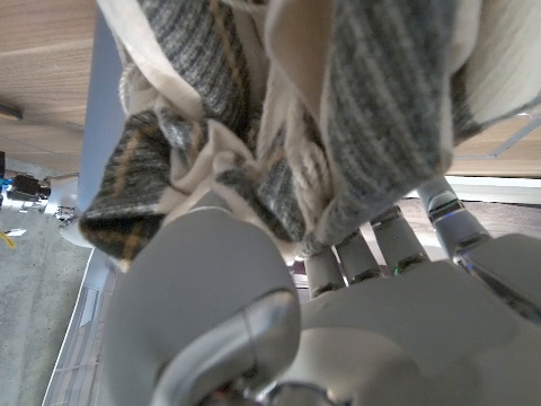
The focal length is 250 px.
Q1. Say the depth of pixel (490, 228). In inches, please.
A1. 21.0 inches

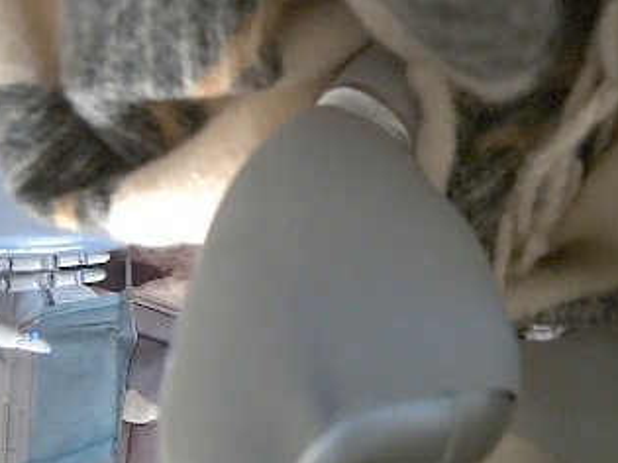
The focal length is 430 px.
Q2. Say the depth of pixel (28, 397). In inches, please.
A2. 39.2 inches

